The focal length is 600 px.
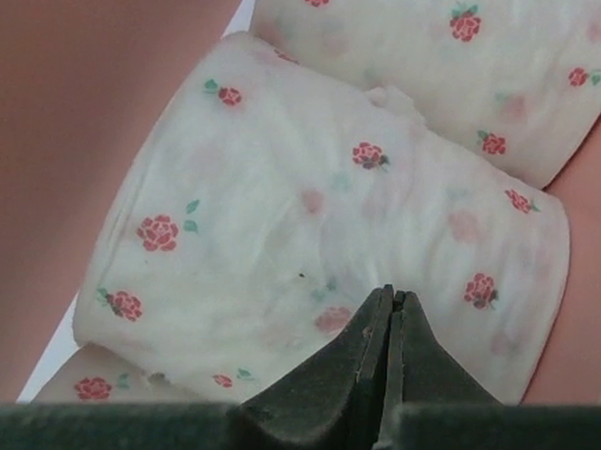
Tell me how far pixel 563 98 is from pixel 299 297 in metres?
0.107

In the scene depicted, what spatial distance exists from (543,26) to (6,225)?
172 mm

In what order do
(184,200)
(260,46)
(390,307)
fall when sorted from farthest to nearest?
(260,46)
(184,200)
(390,307)

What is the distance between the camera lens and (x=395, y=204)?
0.537 feet

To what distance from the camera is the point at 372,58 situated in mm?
194

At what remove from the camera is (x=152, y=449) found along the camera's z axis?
0.034m

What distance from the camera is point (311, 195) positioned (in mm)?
161

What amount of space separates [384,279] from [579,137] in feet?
0.287

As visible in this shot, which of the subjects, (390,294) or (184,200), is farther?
(184,200)

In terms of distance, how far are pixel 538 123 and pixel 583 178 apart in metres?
0.024

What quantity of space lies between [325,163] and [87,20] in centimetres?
7.7

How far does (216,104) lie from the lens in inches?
6.49

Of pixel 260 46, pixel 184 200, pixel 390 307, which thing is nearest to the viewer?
pixel 390 307

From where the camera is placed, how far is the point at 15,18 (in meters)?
0.150

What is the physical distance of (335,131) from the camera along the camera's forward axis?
6.60 inches

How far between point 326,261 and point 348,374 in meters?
0.072

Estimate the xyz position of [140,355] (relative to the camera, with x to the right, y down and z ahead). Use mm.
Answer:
(-42, 35, 171)

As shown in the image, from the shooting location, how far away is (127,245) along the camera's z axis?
0.530 ft

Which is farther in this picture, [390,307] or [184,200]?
[184,200]

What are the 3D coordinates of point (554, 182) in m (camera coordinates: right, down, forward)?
(0.089, -0.015, 0.198)

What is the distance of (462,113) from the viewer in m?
0.193

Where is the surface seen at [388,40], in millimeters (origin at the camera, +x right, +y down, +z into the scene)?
(28, -59, 190)

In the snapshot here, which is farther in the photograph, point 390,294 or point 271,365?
point 271,365
